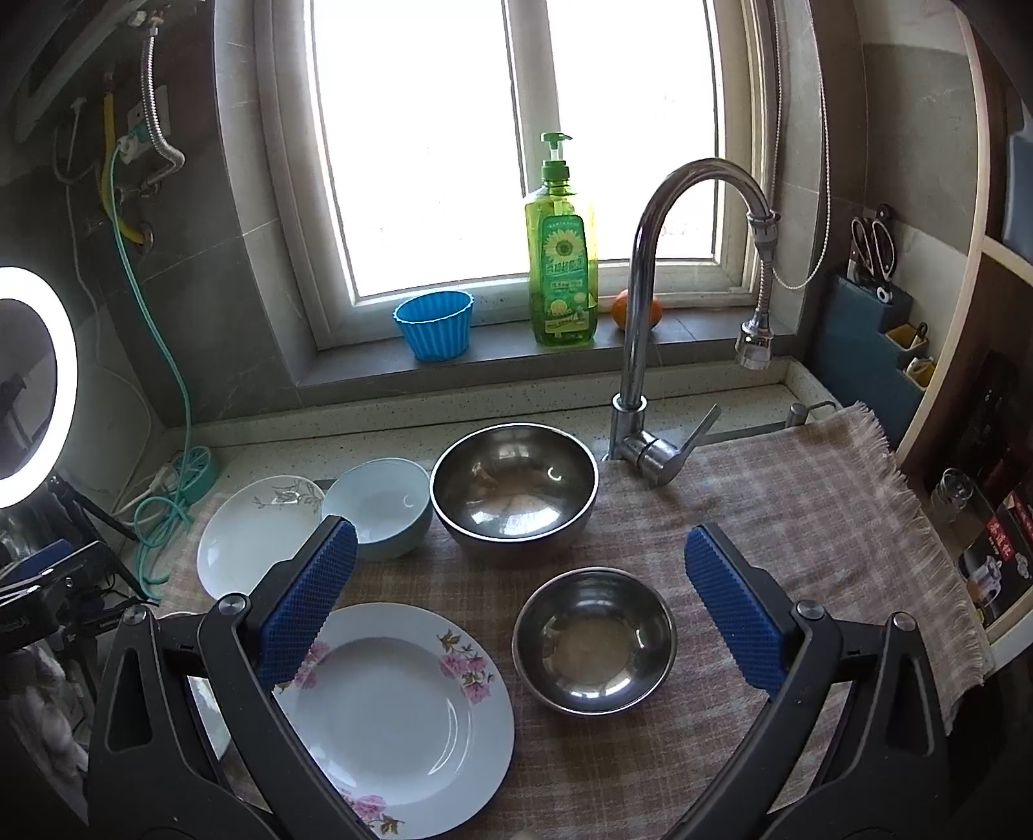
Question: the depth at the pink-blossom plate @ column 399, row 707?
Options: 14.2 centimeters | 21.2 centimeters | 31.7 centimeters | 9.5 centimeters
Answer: 21.2 centimeters

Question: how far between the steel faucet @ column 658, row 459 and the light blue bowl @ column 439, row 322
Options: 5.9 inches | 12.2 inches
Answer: 12.2 inches

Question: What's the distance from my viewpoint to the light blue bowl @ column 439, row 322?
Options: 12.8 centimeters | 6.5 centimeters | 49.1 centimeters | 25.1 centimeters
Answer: 49.1 centimeters

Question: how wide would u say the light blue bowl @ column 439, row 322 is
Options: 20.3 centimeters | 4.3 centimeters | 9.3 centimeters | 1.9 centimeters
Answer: 9.3 centimeters

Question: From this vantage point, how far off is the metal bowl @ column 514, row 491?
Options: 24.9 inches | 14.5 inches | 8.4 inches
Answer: 14.5 inches

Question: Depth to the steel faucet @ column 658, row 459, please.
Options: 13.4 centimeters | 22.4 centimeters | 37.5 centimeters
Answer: 37.5 centimeters

